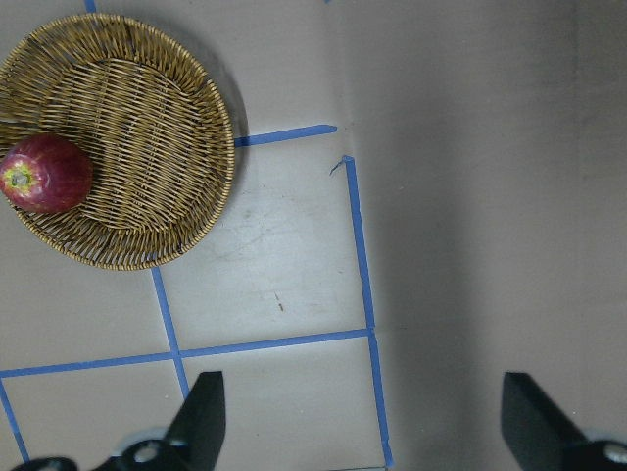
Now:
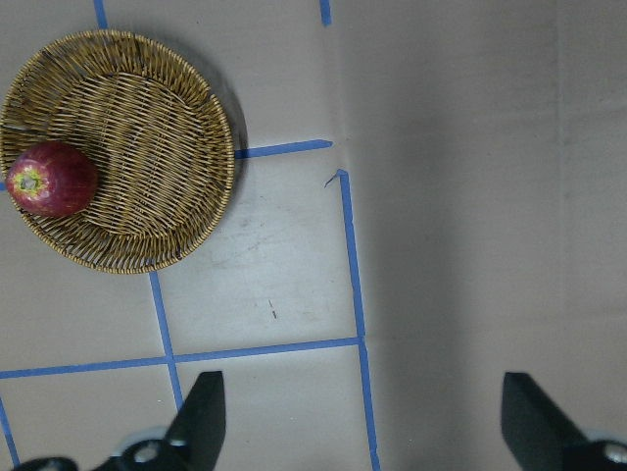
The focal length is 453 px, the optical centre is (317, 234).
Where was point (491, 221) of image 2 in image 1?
[505, 205]
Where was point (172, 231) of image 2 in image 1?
[173, 224]
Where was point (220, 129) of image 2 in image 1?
[219, 116]
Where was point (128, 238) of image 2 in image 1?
[128, 233]
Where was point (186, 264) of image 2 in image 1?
[189, 258]
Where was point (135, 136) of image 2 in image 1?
[130, 126]
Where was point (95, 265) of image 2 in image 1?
[94, 262]
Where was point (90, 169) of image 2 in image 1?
[84, 162]
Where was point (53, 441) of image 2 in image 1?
[61, 438]
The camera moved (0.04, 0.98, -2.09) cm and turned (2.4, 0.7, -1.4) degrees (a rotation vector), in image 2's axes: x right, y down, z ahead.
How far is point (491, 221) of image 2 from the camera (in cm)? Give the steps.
In image 1: (505, 205)
Lens distortion: small
With the camera's turn undone = (505, 205) rotated by (-2.4, -0.7, 1.4) degrees = (499, 229)
Shift in x = 499 - 491 = 8 px, too small to triangulate
Estimated depth: about 51.3 cm
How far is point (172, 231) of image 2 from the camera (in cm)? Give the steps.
In image 1: (173, 224)
Lens distortion: small
With the camera's turn undone = (173, 224) rotated by (-2.4, -0.7, 1.4) degrees = (167, 239)
Shift in y = 239 - 231 = 8 px, too small to triangulate
Estimated depth: about 51.7 cm
